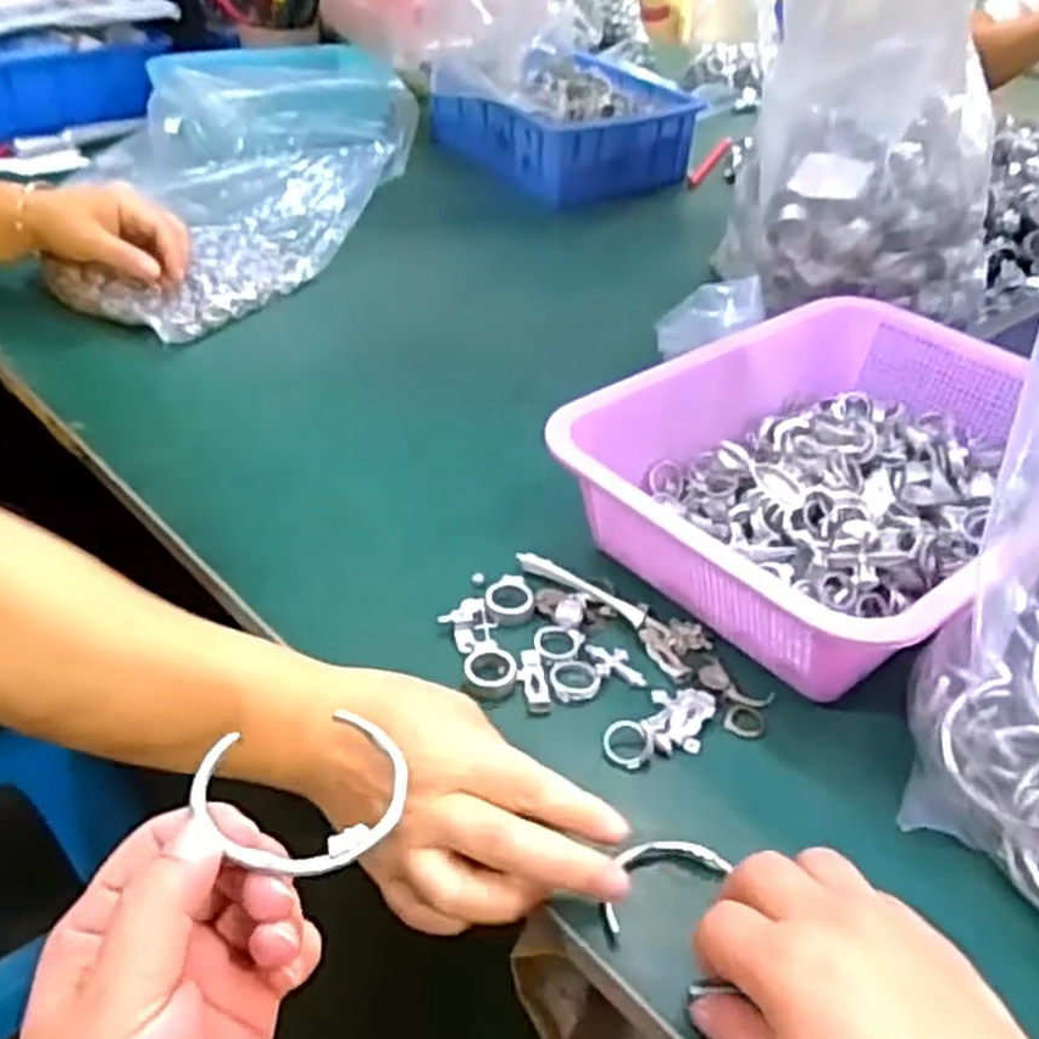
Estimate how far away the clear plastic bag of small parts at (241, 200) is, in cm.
83.8
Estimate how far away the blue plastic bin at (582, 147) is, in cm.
107.3
